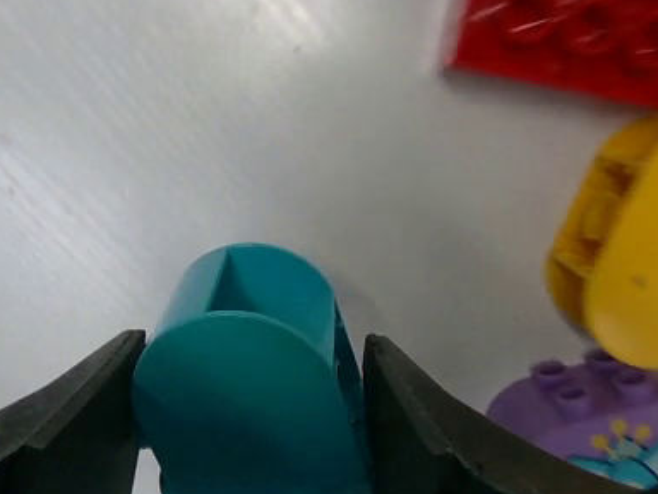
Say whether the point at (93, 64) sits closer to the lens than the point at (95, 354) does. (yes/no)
no
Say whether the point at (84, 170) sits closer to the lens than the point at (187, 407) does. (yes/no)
no
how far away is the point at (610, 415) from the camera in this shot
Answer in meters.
Close to 0.179 m.
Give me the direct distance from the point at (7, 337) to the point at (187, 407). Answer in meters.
Looks like 0.110 m.
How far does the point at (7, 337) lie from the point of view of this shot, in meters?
0.201 m from the camera.
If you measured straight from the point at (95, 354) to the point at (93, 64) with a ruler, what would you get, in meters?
Looks like 0.094 m.
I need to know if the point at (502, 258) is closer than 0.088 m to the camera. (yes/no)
no
